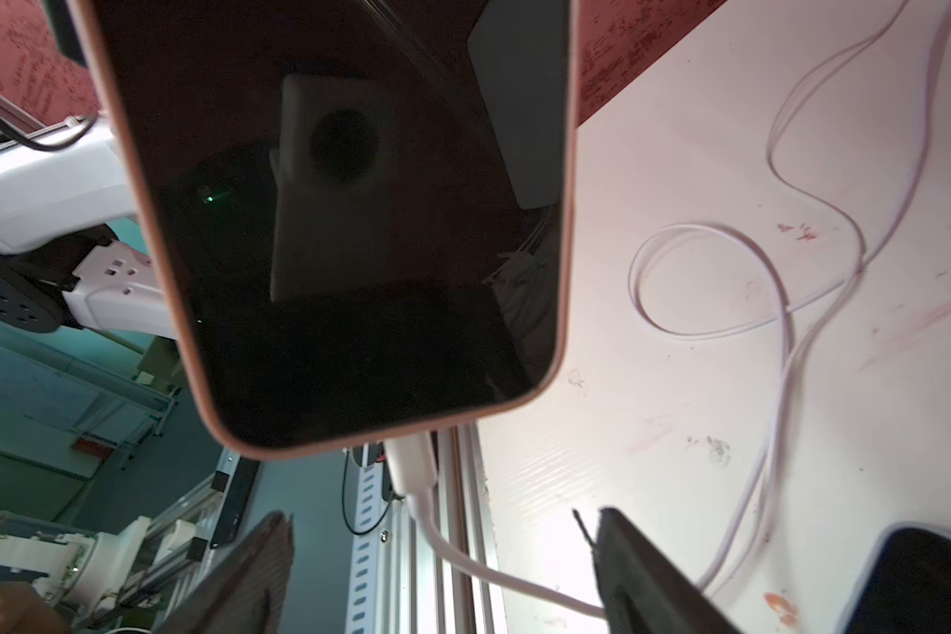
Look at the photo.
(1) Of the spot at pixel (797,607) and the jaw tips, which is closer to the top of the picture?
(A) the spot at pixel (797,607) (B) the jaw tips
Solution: (B) the jaw tips
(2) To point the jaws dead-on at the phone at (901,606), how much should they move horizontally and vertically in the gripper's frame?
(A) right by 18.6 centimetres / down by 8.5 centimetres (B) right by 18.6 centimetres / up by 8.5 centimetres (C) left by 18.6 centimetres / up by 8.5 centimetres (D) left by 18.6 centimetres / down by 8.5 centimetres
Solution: (A) right by 18.6 centimetres / down by 8.5 centimetres
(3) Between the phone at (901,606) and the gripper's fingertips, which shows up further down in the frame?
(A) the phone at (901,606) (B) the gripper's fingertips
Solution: (A) the phone at (901,606)
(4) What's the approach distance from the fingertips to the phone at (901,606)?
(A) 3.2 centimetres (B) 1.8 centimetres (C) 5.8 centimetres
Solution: (A) 3.2 centimetres
